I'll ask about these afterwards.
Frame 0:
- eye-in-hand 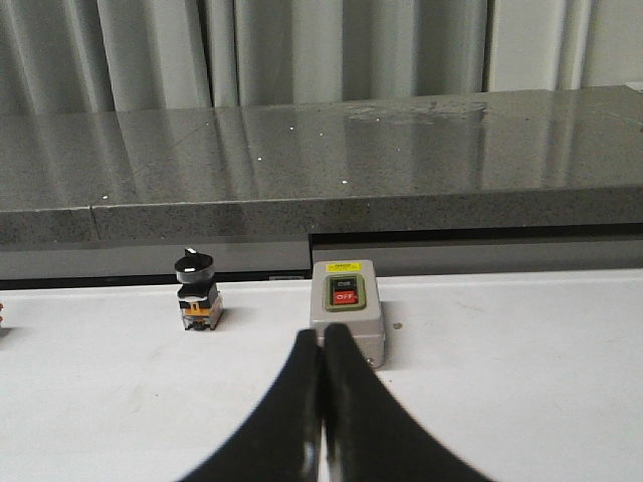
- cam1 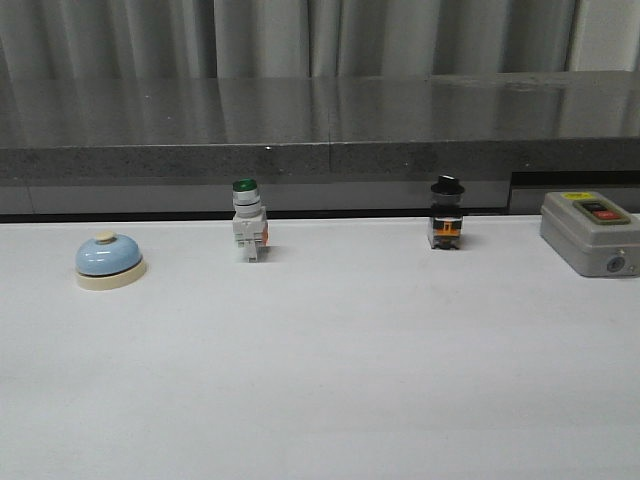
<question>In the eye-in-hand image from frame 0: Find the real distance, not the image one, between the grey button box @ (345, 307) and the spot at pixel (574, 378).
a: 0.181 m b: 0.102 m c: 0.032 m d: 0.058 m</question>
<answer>a: 0.181 m</answer>
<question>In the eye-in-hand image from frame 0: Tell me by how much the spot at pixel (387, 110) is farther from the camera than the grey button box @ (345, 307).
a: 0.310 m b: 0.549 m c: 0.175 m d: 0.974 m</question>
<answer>b: 0.549 m</answer>
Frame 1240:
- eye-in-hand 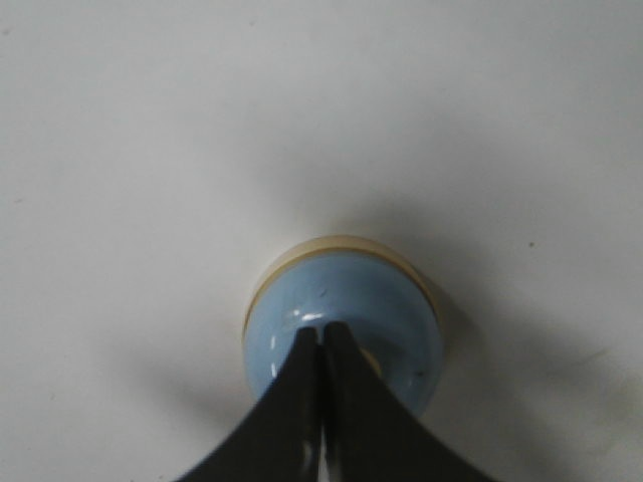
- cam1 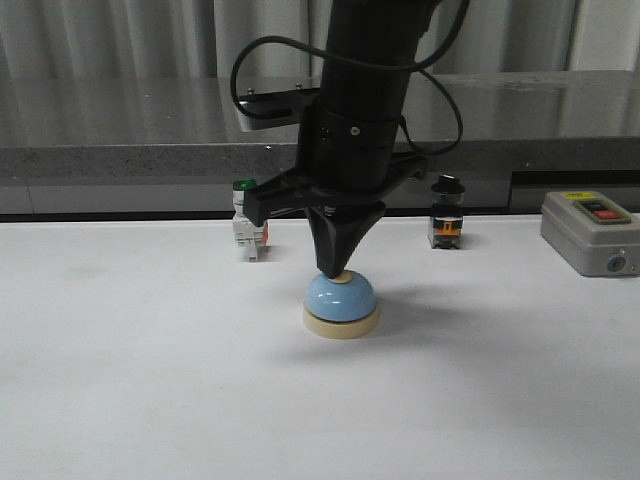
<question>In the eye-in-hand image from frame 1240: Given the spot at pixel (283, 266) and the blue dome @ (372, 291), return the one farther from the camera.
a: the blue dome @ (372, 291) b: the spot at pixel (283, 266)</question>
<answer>b: the spot at pixel (283, 266)</answer>
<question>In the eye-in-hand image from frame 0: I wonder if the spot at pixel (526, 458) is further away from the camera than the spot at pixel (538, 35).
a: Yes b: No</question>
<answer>b: No</answer>
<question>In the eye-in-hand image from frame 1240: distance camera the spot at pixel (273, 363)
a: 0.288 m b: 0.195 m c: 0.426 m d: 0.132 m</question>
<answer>d: 0.132 m</answer>
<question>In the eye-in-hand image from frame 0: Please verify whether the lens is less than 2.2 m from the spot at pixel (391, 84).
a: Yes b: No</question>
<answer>a: Yes</answer>
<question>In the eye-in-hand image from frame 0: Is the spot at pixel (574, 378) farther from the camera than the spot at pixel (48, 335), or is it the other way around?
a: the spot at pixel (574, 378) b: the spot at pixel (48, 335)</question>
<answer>b: the spot at pixel (48, 335)</answer>
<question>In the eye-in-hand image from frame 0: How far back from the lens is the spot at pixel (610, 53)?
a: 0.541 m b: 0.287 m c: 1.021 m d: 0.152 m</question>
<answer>c: 1.021 m</answer>
